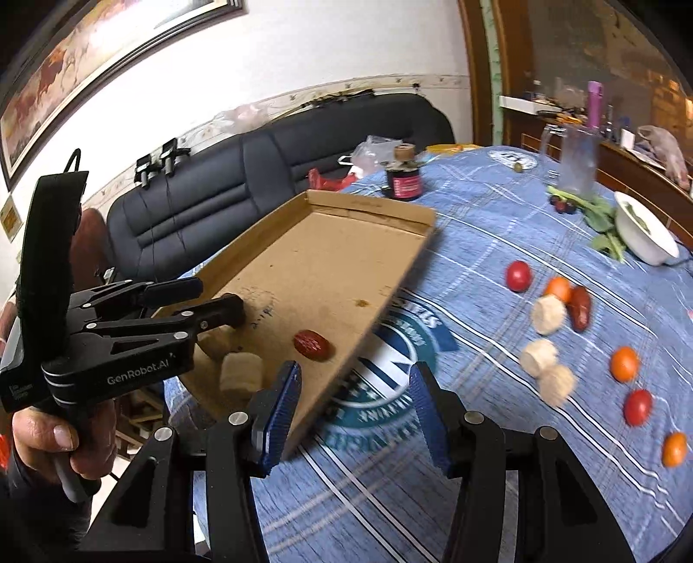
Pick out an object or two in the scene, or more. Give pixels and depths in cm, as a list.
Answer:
- blue tablecloth [477, 243]: 30.0 cm

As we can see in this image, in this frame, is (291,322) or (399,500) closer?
(399,500)

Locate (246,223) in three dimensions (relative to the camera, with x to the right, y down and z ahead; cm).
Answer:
(-45.8, -31.8, 104.5)

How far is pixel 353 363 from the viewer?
0.676 ft

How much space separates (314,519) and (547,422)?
0.179m

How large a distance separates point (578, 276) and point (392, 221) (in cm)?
24.8

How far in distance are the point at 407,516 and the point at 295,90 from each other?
1.499 m

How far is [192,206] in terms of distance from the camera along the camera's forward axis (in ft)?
3.159

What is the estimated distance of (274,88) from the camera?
3.169 ft

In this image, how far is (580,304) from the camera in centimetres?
18.3

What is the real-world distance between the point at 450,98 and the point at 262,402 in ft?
5.876

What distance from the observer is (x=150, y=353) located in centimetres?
9.1

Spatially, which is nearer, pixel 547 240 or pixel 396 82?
pixel 547 240

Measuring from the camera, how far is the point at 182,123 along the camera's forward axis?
0.891 meters

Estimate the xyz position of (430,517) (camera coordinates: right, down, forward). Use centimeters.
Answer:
(4.8, 13.8, 12.1)

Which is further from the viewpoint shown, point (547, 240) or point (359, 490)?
point (547, 240)

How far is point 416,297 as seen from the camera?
0.839 feet

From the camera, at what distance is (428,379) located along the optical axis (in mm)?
101
